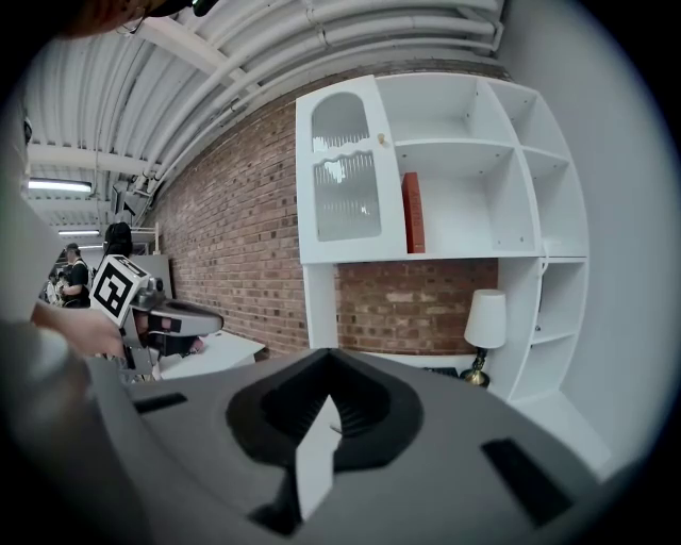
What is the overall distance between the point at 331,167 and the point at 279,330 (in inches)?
35.95

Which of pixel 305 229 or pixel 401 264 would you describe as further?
pixel 401 264

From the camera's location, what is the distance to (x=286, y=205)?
2.742 feet

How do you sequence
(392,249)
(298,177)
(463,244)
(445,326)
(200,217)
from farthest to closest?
(200,217)
(445,326)
(463,244)
(298,177)
(392,249)

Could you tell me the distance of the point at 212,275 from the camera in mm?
1142

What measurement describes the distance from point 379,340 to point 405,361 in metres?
0.161

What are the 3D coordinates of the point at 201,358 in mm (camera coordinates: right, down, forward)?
(-786, 510, 719)

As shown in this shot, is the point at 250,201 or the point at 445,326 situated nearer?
the point at 445,326

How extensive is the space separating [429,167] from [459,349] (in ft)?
2.581

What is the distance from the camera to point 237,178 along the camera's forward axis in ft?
3.126

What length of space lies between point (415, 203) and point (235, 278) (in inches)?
45.18

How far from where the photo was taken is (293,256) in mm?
853

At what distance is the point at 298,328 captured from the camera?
2.919ft

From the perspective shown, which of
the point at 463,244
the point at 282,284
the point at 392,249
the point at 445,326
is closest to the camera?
the point at 392,249

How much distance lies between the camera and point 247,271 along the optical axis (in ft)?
3.234

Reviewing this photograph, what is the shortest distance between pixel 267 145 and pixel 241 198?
0.399 metres

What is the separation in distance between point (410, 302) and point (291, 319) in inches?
25.62

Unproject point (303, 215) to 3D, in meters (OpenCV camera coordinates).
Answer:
(-0.092, -0.167, 0.456)

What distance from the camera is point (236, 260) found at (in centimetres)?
101.3

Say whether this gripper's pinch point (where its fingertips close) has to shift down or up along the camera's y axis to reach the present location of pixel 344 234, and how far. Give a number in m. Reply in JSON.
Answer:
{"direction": "up", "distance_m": 0.153}

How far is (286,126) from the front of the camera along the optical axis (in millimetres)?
789

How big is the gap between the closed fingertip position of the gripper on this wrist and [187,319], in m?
0.201

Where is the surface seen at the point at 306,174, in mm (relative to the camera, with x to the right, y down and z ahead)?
(-84, -297, 440)

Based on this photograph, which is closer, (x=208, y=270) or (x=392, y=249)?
(x=392, y=249)

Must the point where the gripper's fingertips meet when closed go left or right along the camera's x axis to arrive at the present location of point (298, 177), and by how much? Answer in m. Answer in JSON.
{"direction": "left", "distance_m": 0.105}

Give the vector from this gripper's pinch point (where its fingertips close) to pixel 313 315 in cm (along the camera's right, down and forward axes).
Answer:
(-6.3, 9.0, 40.5)

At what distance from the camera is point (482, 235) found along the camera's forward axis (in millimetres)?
488
